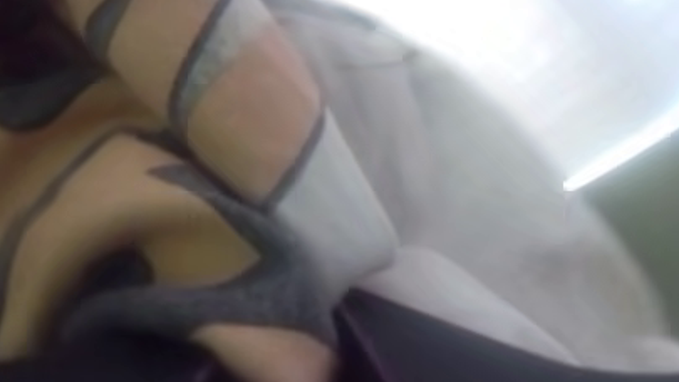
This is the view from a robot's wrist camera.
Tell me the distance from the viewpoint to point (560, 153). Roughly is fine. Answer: Approx. 59 centimetres
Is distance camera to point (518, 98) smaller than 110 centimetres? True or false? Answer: True
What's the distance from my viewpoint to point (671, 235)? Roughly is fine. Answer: Approx. 57 centimetres
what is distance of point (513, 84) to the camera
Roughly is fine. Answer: Approx. 54 centimetres
